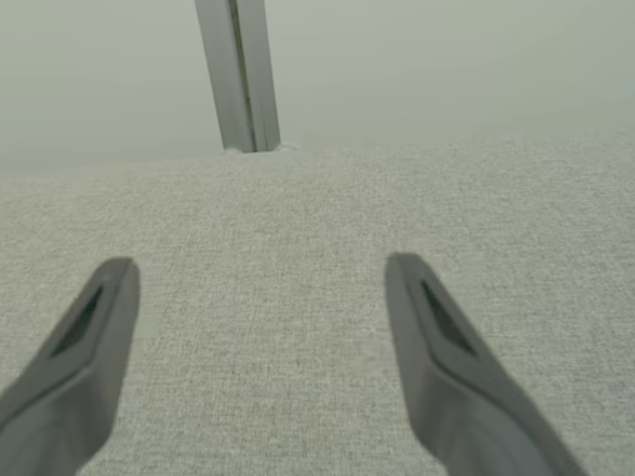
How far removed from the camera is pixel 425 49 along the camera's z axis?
70.2 centimetres

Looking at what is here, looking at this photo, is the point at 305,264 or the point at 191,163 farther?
the point at 191,163

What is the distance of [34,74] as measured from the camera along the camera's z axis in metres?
0.734

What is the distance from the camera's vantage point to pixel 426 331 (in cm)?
9.2

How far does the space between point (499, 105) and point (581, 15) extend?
0.398ft

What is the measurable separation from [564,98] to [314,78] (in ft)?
0.921

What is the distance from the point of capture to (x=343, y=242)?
332mm

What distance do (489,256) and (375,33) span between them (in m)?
0.450

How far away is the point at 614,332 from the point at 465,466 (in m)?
0.215

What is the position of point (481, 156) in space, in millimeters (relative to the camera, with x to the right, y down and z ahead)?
(107, -54, 420)

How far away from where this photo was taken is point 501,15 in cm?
68.0

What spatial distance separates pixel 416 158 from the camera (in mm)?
428

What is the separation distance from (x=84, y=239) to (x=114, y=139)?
1.508 feet

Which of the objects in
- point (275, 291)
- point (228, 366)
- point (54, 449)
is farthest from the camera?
point (275, 291)

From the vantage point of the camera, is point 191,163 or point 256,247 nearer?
point 256,247

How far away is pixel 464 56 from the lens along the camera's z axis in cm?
70.6

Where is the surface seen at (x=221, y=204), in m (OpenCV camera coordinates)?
(-0.060, -0.021, 0.383)

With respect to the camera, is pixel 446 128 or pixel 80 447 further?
pixel 446 128

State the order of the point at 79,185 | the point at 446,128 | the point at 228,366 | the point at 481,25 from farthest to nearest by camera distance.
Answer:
the point at 446,128, the point at 481,25, the point at 79,185, the point at 228,366

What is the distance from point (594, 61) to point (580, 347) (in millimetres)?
536

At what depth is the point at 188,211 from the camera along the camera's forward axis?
377 millimetres

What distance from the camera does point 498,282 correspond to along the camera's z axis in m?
0.297

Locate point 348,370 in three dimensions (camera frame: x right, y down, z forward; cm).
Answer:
(1.2, 5.4, 25.5)
